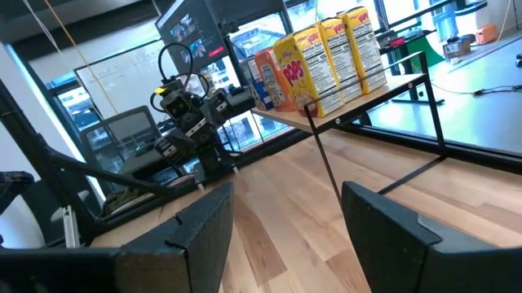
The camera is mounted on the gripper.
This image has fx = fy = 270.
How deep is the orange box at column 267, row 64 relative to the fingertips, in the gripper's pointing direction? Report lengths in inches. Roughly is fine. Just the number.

17

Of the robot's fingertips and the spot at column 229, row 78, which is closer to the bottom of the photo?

the robot's fingertips

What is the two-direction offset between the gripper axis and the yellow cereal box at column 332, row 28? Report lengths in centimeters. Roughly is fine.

right: 8, up: 8

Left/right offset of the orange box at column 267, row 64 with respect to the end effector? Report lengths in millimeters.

left: 10

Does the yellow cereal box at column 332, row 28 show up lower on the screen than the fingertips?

no

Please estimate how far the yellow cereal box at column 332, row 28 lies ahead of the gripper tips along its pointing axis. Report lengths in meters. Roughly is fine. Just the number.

0.32

